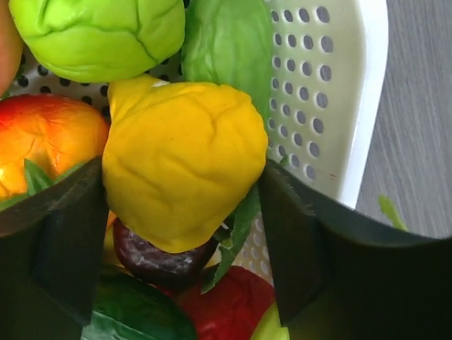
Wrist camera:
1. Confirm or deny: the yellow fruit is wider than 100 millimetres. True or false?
False
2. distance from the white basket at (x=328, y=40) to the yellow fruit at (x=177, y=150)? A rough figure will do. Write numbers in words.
Seventy-three millimetres
